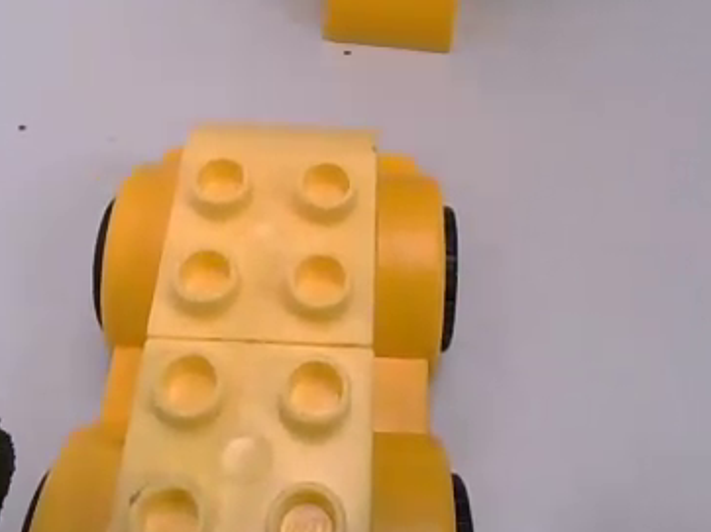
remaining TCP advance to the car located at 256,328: 1.6 centimeters
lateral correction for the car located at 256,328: left
